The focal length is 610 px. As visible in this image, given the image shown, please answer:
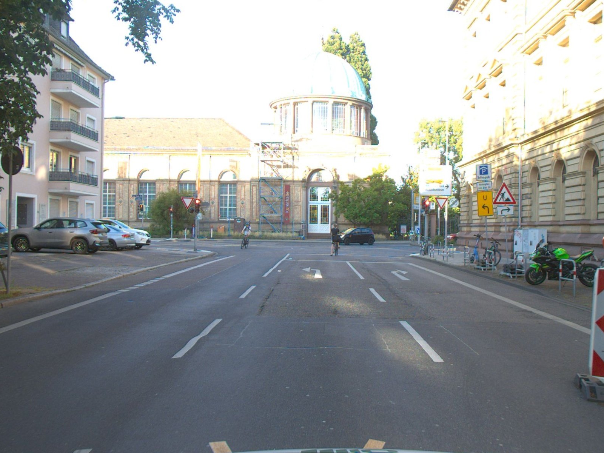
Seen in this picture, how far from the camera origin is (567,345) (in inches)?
328

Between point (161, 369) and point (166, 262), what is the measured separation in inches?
809

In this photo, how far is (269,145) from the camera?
7201cm

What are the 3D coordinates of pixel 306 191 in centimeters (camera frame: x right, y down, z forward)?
(51, -399, 7182)

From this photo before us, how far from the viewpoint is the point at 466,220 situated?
132 feet

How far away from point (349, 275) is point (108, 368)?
45.0ft

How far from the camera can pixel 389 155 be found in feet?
235

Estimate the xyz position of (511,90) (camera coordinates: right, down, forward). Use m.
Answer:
(10.99, -6.81, 31.72)

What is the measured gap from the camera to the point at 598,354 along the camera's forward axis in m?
5.88

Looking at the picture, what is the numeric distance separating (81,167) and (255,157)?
34.4 m

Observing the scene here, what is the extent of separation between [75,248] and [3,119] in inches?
664

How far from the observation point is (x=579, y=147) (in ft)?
78.0

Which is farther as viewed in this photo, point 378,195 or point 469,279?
point 378,195

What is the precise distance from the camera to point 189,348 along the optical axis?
7862mm

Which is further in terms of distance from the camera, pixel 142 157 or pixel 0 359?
pixel 142 157

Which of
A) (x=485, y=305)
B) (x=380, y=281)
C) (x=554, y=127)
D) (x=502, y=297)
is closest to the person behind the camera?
(x=485, y=305)

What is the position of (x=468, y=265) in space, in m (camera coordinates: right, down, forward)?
(7.00, 1.57, 25.52)

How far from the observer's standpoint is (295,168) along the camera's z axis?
71.9m

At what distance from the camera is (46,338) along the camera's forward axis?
8.91 m

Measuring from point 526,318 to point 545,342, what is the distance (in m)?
2.39

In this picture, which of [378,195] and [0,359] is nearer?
[0,359]

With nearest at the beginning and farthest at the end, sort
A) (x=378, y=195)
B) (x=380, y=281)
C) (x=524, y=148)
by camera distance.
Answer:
(x=380, y=281), (x=524, y=148), (x=378, y=195)

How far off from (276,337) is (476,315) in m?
4.51
